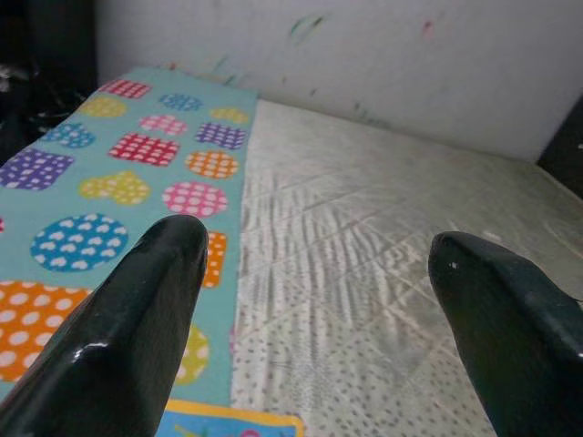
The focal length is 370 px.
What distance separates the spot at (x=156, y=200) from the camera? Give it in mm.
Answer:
The camera is 720 millimetres from the spot at (x=156, y=200).
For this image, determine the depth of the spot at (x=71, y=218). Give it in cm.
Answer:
62.0 centimetres.
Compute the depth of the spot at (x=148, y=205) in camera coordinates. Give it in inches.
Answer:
That's 27.6 inches.
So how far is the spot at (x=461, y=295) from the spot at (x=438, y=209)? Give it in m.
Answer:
They're about 0.988 metres apart.
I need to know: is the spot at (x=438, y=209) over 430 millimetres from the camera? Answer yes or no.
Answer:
Yes
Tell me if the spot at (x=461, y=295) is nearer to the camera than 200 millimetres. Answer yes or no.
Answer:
Yes
